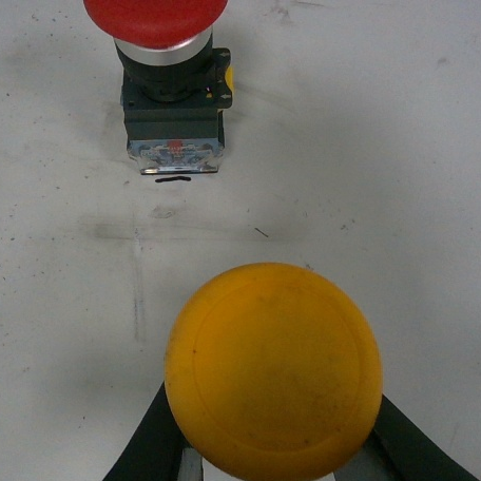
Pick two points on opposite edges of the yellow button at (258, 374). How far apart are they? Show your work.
True size ≈ 3.6 cm
Edges: (166, 374), (381, 374)
Size in the image = 381 - 166 = 215 px
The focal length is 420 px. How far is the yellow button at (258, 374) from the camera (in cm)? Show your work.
Depth = focal length × true size / size in the image = 420 × 3.6 / 215 = 7.0 cm
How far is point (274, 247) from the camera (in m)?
0.161
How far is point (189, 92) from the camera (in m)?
0.133
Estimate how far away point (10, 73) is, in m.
0.191
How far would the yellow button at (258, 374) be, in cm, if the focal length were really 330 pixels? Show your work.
Depth = focal length × true size / size in the image = 330 × 3.6 / 215 = 5.5 cm
